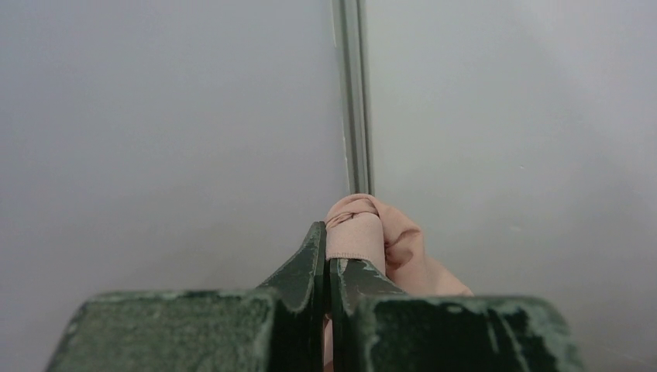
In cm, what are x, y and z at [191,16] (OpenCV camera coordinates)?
(-13.5, -16.1, 31.4)

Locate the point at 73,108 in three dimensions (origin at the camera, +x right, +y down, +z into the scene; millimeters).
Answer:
(-211, -64, 269)

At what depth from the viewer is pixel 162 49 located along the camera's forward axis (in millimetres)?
303

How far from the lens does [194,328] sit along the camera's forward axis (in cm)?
3.2

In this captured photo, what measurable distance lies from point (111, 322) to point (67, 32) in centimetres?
32.3

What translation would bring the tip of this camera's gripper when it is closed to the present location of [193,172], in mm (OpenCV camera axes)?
(-142, -34, 192)

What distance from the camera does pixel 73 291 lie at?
262mm

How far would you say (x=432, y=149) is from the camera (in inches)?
18.10

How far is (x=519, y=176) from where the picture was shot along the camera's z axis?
41.3 centimetres

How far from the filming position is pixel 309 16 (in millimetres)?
403

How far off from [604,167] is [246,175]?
39.6 centimetres

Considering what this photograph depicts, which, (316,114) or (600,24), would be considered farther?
(316,114)

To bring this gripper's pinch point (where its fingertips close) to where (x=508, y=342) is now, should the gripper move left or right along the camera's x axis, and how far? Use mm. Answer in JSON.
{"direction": "right", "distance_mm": 18}

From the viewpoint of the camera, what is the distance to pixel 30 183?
0.839 ft

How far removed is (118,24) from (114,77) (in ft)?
0.142

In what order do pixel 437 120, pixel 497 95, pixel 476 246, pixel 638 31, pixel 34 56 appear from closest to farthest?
pixel 34 56
pixel 638 31
pixel 497 95
pixel 437 120
pixel 476 246

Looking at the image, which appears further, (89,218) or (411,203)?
(411,203)

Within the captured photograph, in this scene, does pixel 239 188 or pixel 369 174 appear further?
pixel 369 174

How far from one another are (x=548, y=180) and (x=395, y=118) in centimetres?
20.4

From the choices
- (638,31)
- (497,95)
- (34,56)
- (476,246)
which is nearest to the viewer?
(34,56)

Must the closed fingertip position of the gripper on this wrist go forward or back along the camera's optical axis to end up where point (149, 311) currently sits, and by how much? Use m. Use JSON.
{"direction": "back", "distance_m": 0.116}

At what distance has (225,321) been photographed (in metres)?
0.032

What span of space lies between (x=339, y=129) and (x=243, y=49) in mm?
178

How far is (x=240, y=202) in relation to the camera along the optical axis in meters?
0.384

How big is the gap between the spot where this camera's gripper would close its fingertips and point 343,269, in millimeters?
58

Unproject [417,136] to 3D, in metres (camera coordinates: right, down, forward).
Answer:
(0.116, -0.070, 0.462)

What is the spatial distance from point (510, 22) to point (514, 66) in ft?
0.148
